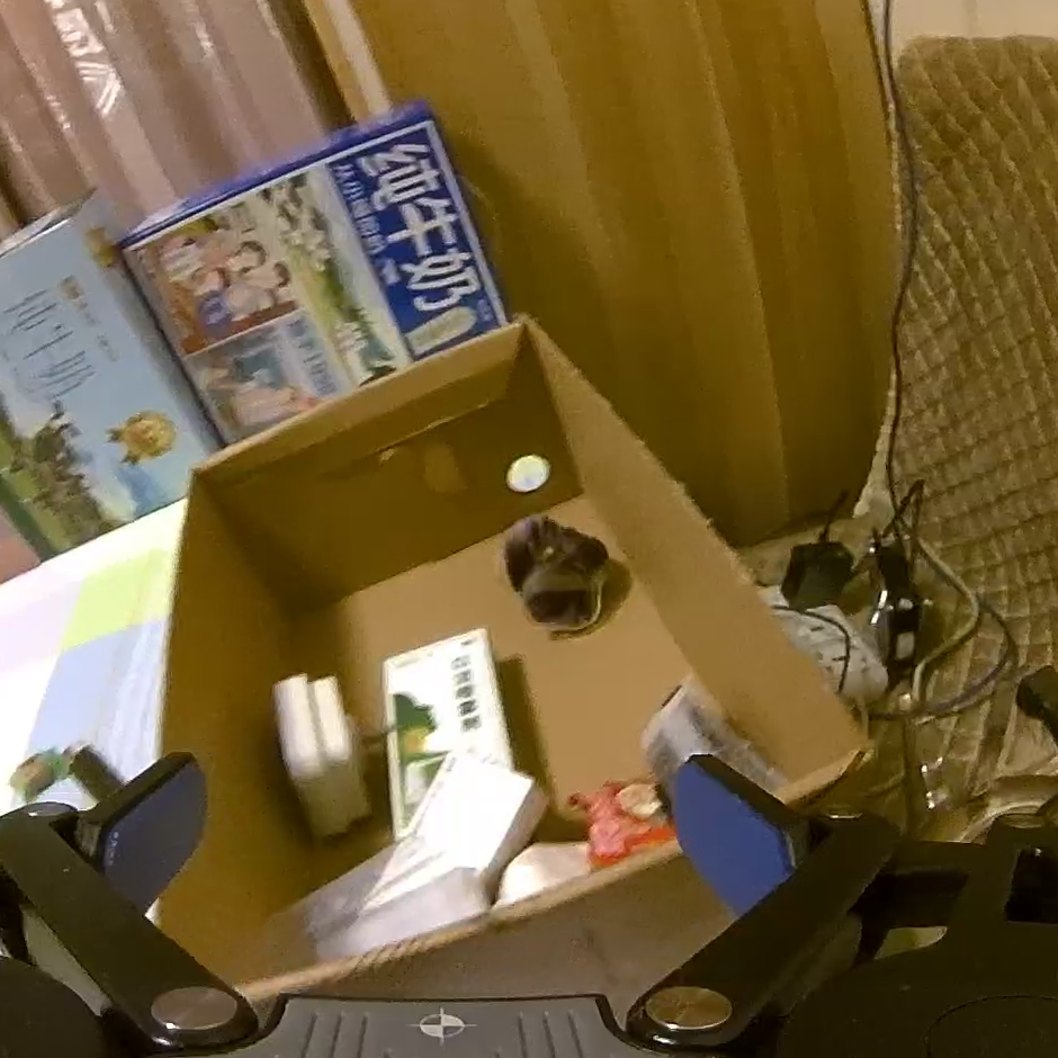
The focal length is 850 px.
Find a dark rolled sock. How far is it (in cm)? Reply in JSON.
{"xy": [555, 566], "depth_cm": 45.2}
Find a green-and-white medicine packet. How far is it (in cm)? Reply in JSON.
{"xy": [448, 698], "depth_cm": 41.1}
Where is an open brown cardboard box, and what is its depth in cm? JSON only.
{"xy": [262, 618], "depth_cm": 48.9}
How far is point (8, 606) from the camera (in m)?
0.722
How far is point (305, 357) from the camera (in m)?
0.713
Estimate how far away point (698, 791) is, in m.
0.114
